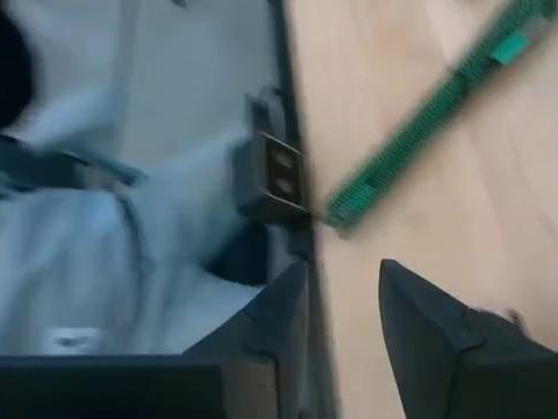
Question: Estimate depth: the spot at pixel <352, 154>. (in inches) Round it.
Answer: 10 inches.

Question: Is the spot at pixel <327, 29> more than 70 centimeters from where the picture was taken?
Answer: Nope.

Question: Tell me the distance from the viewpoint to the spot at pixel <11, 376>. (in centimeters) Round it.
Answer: 4 centimeters.

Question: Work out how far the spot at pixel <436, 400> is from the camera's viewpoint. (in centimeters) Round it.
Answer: 7 centimeters.

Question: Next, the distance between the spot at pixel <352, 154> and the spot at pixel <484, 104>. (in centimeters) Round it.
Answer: 8 centimeters.

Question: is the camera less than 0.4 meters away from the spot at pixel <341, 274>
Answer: Yep.

